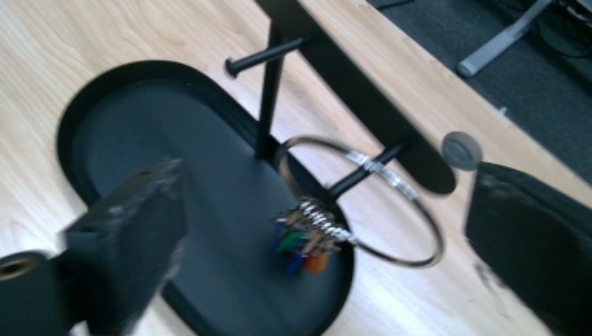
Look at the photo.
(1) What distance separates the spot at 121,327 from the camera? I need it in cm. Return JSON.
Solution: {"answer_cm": 6.3}
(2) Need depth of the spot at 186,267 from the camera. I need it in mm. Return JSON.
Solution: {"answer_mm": 281}
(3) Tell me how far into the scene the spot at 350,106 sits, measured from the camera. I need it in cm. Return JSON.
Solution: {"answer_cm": 15.3}
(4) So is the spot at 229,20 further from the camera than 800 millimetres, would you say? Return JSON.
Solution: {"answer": false}
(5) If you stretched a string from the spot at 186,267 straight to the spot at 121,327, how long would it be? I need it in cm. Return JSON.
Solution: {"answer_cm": 23.2}
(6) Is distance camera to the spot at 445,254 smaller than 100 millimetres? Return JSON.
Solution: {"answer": false}
